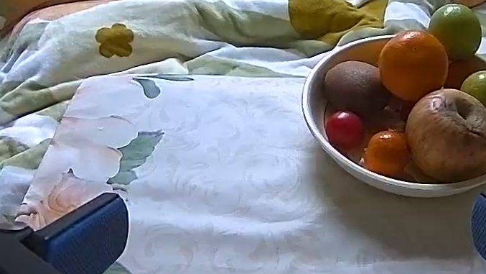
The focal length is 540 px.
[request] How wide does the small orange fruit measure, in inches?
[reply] 1.3 inches
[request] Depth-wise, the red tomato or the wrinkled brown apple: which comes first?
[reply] the wrinkled brown apple
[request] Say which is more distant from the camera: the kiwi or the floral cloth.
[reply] the kiwi
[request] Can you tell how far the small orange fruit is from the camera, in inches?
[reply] 15.6 inches
